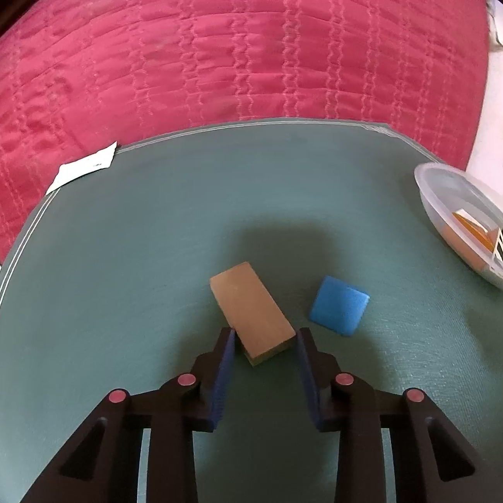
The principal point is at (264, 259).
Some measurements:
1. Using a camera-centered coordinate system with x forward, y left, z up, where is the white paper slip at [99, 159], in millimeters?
318, 305, 203
